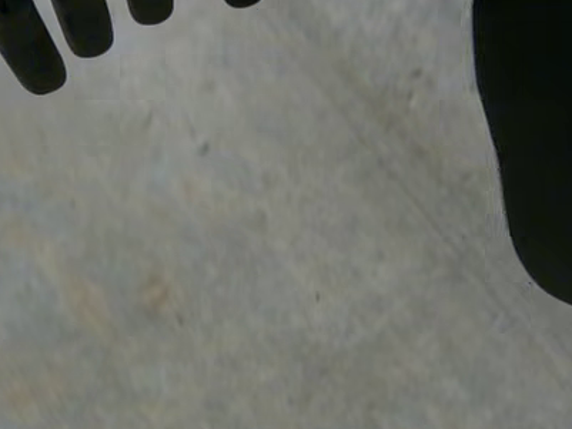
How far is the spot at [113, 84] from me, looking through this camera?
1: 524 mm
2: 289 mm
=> 1
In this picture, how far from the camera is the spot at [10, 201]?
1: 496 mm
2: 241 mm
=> 1
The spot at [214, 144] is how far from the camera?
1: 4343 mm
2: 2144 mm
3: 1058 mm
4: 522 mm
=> 4
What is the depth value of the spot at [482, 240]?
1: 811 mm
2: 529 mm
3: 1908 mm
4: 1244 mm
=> 2
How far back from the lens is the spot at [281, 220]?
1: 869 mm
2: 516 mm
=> 2
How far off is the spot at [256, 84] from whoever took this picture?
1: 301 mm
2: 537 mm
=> 2
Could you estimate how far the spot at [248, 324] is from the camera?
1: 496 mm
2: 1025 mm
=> 1
